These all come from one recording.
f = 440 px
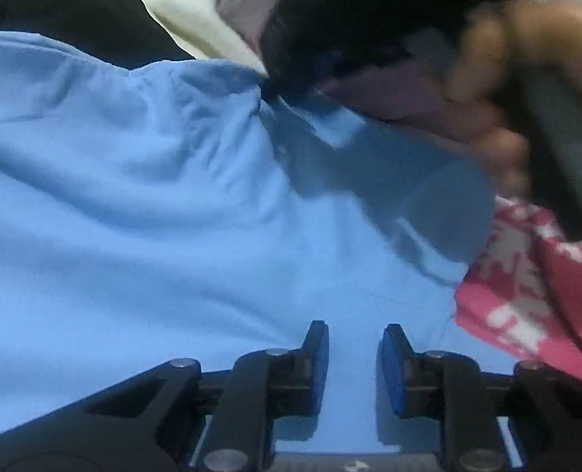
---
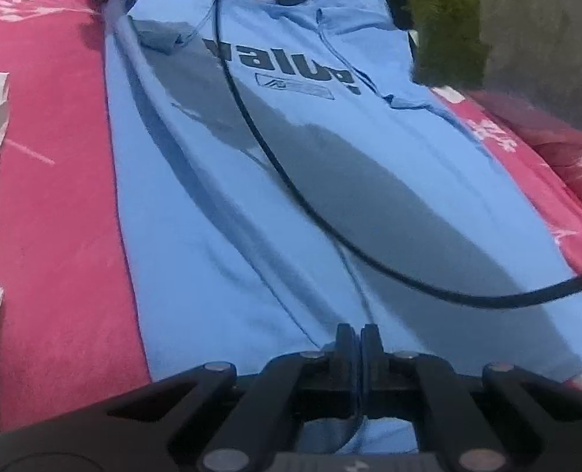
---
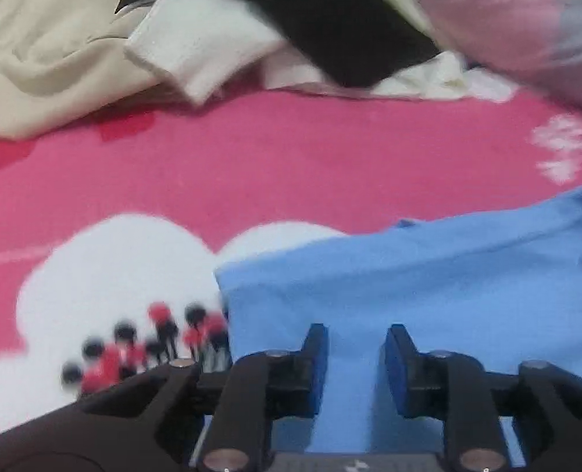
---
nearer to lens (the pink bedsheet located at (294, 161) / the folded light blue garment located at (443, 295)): the folded light blue garment
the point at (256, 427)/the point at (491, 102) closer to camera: the point at (256, 427)
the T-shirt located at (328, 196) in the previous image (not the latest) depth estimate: 0.28 m
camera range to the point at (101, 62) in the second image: 0.28 m
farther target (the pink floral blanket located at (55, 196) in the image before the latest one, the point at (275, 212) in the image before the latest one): the point at (275, 212) in the image before the latest one
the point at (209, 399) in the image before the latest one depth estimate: 0.08 m
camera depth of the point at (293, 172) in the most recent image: 0.24 m
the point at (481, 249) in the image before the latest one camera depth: 0.31 m
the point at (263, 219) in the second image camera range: 0.23 m
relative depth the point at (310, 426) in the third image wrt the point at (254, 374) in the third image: 0.04 m
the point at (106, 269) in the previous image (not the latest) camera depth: 0.18 m
